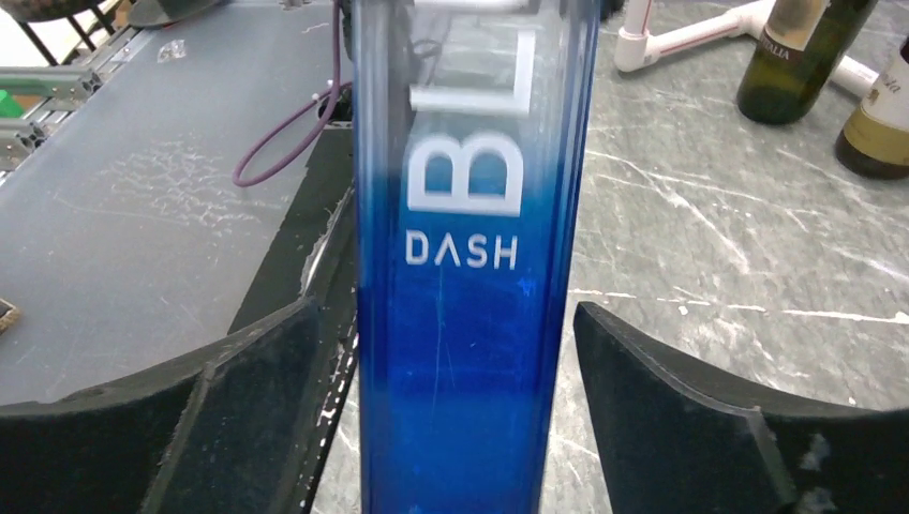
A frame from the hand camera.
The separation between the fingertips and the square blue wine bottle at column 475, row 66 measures 8 centimeters.
